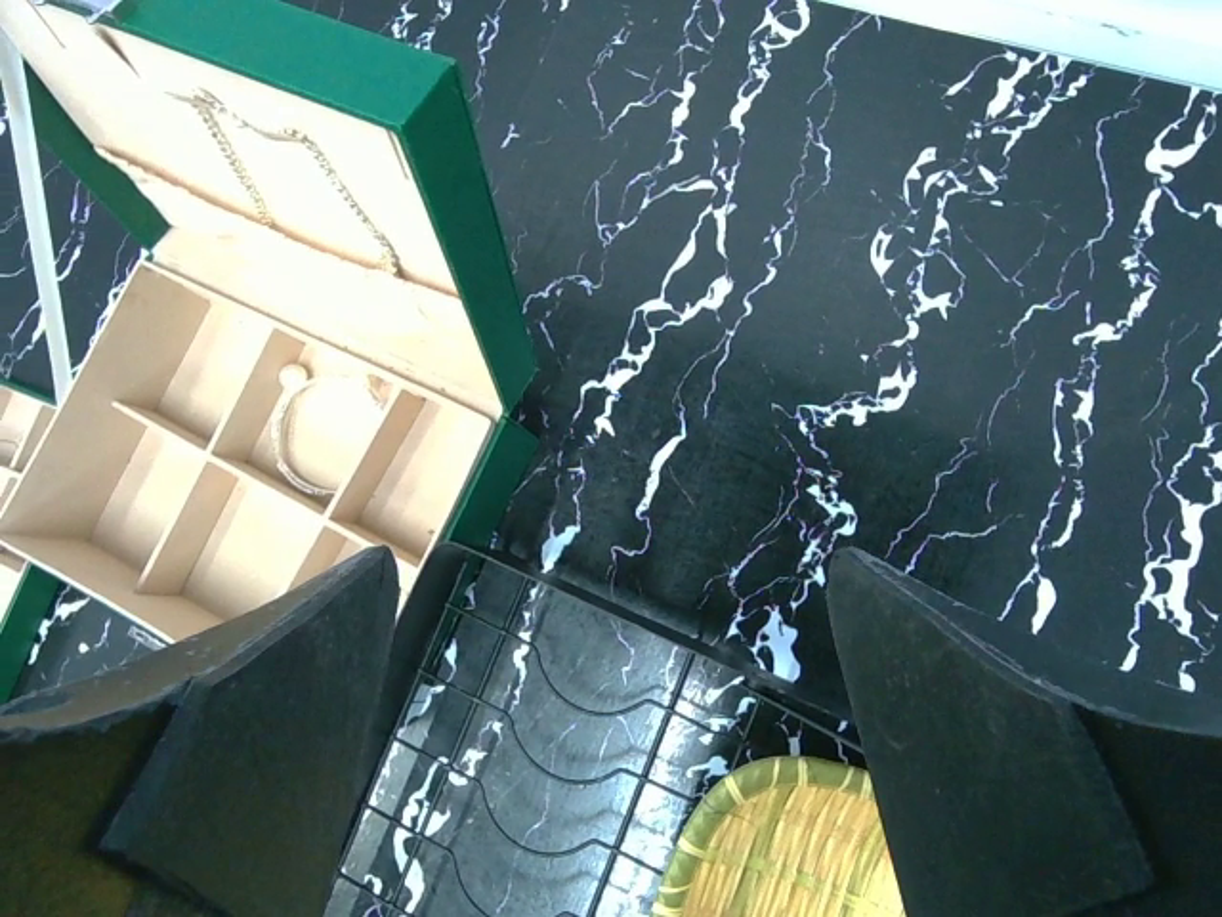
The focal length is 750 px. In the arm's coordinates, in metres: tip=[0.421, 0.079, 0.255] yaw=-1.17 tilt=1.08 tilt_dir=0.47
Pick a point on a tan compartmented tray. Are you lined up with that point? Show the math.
Tan compartmented tray: pixel (155, 501)
Going straight down, the gripper lands at: (684, 598)
Gap right in the picture ≈ -0.307 m
Gap up in the picture ≈ 0.059 m
Picture right, in the arm's axes = (cos(yaw), sin(yaw)) = (cos(-1.17), sin(-1.17)) = (0.390, -0.921)
Picture up, in the arm's axes = (-sin(yaw), cos(yaw)) = (0.921, 0.390)
Move = gap right · picture right + gap up · picture up = -0.307 · (0.390, -0.921) + 0.059 · (0.921, 0.390) = (-0.065, 0.306) m
Target = tip + move = (0.421, 0.079) + (-0.065, 0.306) = (0.356, 0.385) m
Length of the move = √((-0.065)² + 0.306²) = 0.313 m
Lined up (within 0.02 m)? 0.313 ≥ 0.02, so no
